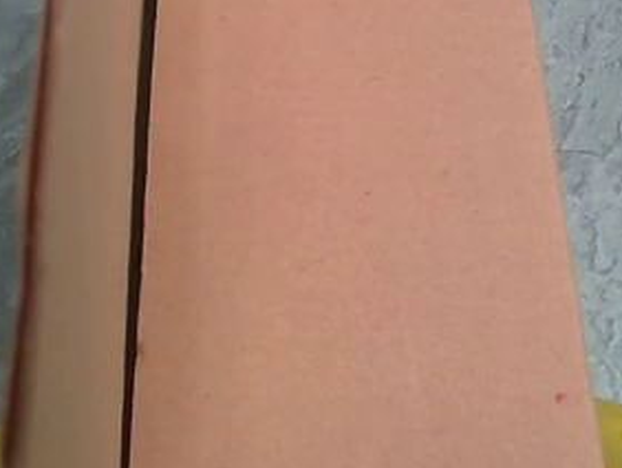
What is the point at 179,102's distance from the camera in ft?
0.230

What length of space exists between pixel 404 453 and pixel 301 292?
1.4cm

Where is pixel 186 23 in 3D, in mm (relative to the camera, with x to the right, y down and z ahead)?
(-11, -18, 72)

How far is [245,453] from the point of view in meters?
0.064

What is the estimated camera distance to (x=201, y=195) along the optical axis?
68 mm

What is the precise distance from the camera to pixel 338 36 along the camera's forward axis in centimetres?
7.3

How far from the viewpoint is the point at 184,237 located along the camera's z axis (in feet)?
0.221

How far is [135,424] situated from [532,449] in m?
0.030

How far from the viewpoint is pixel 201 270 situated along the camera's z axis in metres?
0.067

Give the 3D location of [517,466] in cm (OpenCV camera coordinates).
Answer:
(1.6, 1.8, 6.9)

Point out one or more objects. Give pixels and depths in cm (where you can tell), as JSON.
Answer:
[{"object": "long dark crack", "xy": [148, 34]}, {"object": "thin side strip", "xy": [89, 146]}, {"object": "paper box", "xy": [342, 146], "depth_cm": 7.1}]

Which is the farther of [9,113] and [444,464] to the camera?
[9,113]

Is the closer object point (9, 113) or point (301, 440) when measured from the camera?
point (301, 440)

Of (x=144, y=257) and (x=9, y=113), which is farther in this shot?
(x=9, y=113)

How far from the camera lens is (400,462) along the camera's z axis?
66 millimetres

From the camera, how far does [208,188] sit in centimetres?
6.9

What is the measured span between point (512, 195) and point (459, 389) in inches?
0.65
